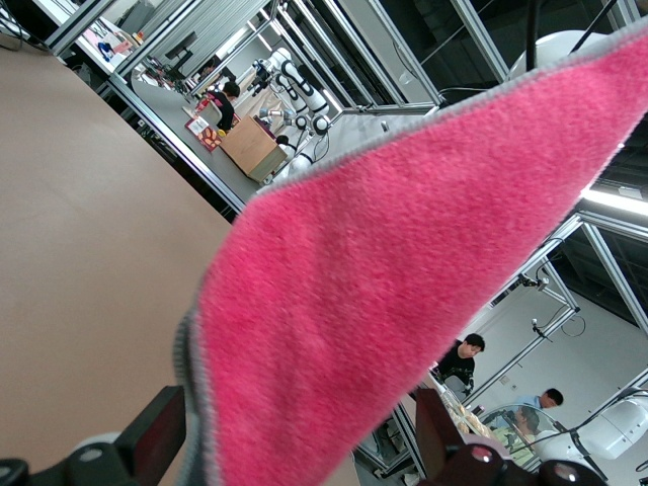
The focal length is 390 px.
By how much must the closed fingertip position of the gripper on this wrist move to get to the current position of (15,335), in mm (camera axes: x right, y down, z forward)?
(-308, 28, 233)

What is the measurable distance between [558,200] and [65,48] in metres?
1.556

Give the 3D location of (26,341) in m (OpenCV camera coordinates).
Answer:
(-0.311, 0.098, 0.403)

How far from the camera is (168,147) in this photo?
1.937 meters

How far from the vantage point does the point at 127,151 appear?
112.1 cm

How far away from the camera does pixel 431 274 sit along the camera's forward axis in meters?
0.136

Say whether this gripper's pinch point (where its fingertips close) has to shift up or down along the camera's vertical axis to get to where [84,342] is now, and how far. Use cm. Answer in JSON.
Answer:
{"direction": "down", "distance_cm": 5.2}

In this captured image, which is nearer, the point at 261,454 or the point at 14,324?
the point at 261,454

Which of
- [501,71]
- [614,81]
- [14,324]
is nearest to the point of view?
[614,81]

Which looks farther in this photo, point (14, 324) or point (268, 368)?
point (14, 324)

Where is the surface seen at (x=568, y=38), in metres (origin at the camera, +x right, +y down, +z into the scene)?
(0.310, -0.267, 0.499)

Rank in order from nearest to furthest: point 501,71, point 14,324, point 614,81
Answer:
point 614,81 → point 14,324 → point 501,71

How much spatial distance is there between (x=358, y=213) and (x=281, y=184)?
0.032 meters

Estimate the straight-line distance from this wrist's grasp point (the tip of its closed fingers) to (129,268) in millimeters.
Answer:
598

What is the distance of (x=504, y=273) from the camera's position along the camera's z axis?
13.6 centimetres

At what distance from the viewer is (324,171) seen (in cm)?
14.5

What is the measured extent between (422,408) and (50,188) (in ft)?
2.399

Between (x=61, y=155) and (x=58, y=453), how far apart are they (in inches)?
24.69

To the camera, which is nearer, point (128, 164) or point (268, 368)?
point (268, 368)

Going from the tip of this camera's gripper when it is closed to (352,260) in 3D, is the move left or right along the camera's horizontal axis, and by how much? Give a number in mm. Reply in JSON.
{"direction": "right", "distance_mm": 19}

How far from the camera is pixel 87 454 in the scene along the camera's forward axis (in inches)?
4.07

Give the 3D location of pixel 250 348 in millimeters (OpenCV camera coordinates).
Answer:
(-28, 37, 145)

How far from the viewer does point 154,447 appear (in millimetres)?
123

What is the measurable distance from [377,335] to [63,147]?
903 millimetres

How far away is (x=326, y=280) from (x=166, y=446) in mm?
79

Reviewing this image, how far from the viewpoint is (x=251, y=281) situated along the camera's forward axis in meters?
0.144

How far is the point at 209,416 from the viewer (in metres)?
0.140
